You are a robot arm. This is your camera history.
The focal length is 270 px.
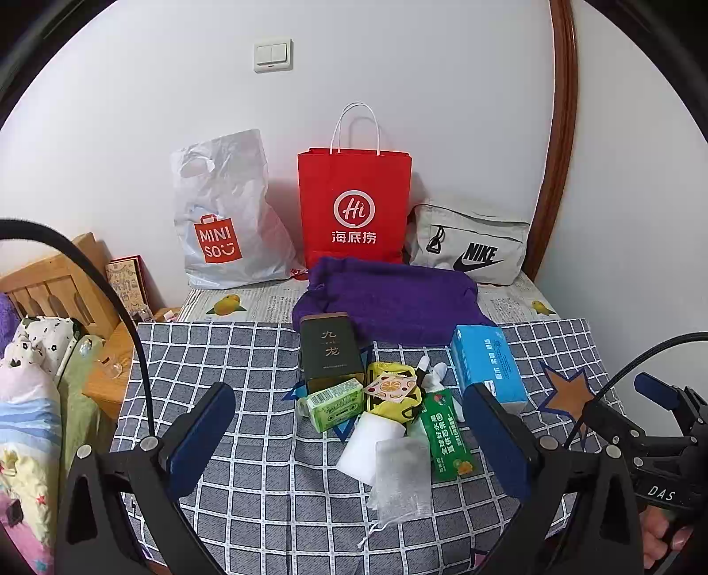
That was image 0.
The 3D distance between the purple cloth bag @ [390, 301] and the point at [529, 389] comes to thirty-two centimetres.
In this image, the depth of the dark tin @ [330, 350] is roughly thirty-seven centimetres.
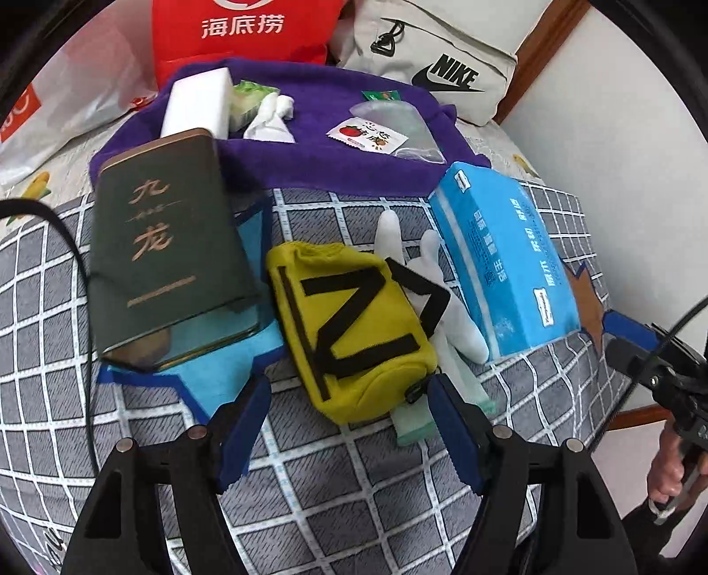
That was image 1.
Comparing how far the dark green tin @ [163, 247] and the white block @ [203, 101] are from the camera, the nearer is the dark green tin.
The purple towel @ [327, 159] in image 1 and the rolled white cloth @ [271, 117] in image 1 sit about nine centimetres from each other.
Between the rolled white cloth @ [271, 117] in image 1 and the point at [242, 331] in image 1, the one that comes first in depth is the point at [242, 331] in image 1.
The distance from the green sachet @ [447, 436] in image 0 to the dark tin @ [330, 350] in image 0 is twenty centimetres.
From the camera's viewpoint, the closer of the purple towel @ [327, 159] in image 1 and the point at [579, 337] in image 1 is the purple towel @ [327, 159] in image 1.
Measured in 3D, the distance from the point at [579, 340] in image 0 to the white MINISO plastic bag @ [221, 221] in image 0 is seventy-nine centimetres.
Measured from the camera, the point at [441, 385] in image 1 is ten centimetres away.
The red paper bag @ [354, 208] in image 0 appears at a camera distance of fifty-four centimetres.
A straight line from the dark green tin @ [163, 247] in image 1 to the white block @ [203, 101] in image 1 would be fourteen centimetres long.
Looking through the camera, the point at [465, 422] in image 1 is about eight centimetres away.
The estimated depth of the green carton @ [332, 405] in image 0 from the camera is thirty-two centimetres.
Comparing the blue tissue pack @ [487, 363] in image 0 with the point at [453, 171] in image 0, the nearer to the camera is the blue tissue pack @ [487, 363] in image 0.
